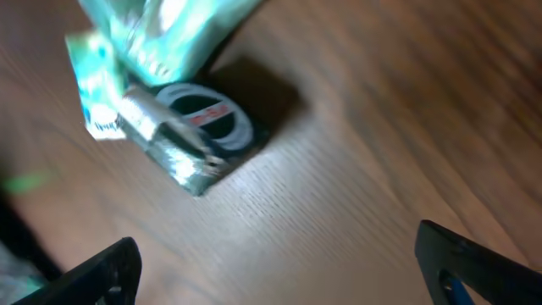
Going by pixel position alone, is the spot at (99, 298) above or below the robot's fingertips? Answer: below
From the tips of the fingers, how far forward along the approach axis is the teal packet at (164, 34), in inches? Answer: 3.3 in
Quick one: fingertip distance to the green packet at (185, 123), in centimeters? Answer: 7.4 cm
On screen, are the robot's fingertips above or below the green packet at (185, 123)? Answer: below
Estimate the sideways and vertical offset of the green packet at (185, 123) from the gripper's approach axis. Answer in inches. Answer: 1.6 in left and 1.1 in up
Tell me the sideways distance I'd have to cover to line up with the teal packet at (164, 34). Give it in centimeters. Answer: 5.5 cm left
